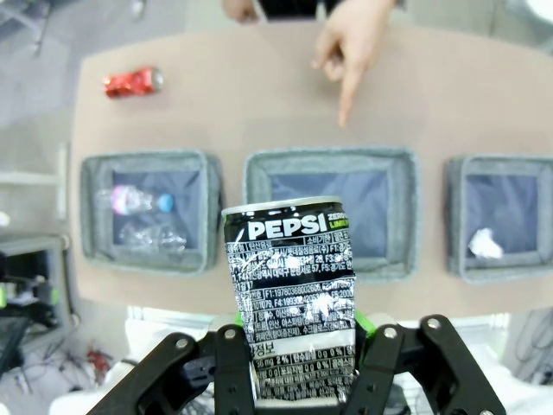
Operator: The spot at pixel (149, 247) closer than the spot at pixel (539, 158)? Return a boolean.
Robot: False
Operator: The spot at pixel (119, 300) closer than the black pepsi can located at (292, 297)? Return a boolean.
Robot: False
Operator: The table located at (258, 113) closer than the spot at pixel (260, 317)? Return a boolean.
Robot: False
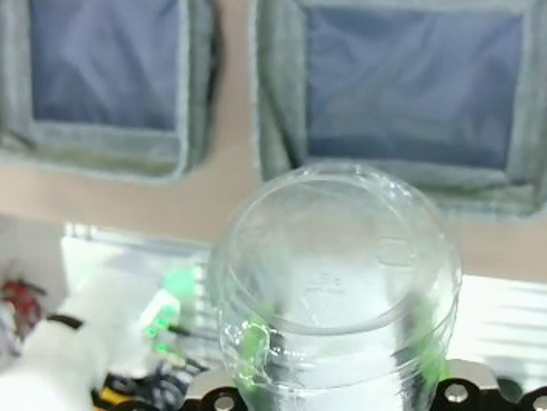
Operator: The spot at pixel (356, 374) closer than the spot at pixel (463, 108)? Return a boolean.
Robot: True
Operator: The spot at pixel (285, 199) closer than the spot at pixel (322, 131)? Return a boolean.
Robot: True
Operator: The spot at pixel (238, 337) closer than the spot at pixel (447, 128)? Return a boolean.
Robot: True
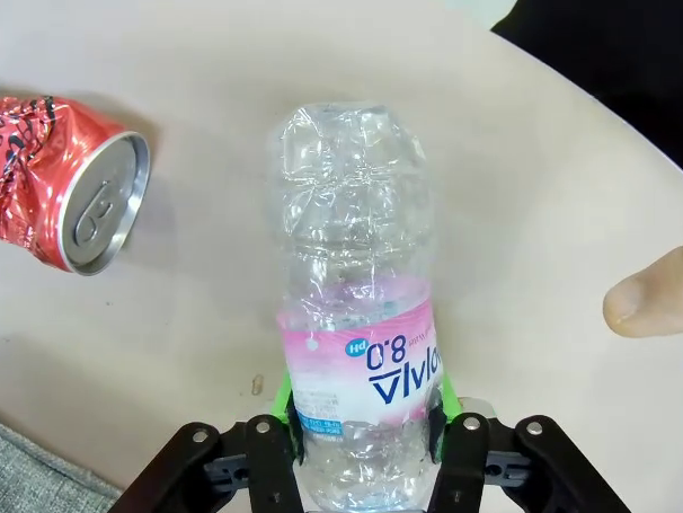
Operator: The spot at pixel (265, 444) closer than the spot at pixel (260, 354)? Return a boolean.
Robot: True
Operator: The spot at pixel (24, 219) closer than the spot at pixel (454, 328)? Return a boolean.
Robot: True
